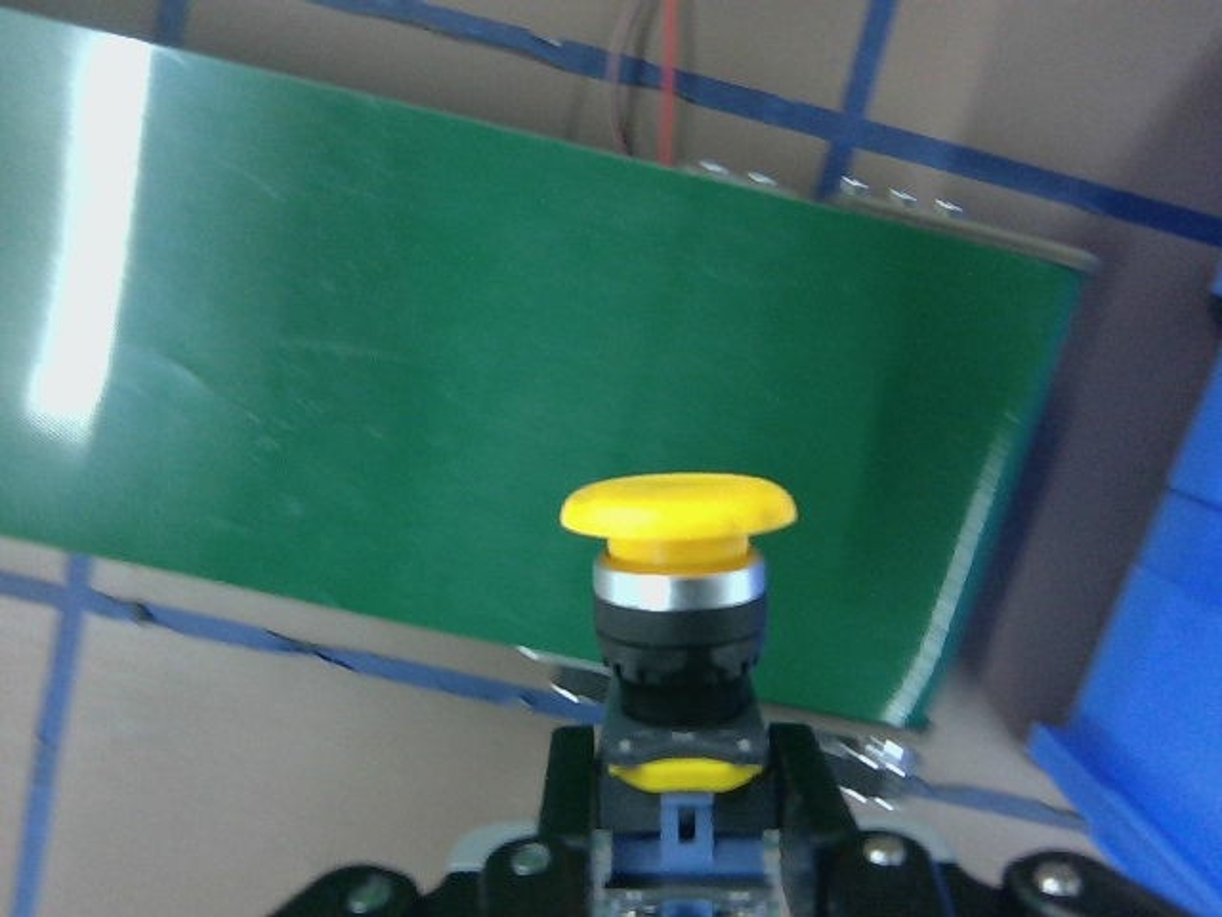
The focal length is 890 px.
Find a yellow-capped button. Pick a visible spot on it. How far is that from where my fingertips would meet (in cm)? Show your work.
Where the fingertips would meet: pixel (680, 778), depth ≈ 16.0 cm
Yellow-capped button: pixel (663, 524), depth ≈ 14.1 cm
Ahead = object depth − fingertip depth = 14.1 − 16.0 = -1.9 cm
Right of the fingertips ≈ -0.4 cm
Down from the fingertips ≈ -4.7 cm
Straight-line distance = √(ahead² + right² + down²) = √((-1.9)² + (-0.4)² + (-4.7)²) = 5.1 cm
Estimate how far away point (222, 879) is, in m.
0.37
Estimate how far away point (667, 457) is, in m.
0.26
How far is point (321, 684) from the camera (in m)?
0.35
